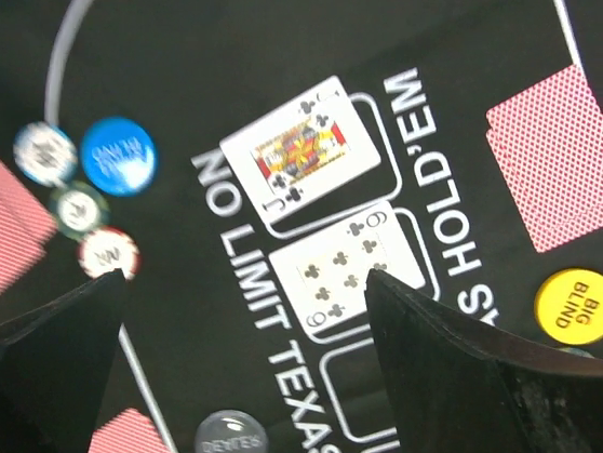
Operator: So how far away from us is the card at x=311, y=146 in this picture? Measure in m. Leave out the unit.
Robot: 0.278
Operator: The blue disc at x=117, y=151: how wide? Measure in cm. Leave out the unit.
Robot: 5.6
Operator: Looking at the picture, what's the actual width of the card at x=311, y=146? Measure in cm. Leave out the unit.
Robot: 8.7
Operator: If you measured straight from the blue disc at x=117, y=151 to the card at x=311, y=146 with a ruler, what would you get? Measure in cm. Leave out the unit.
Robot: 13.0
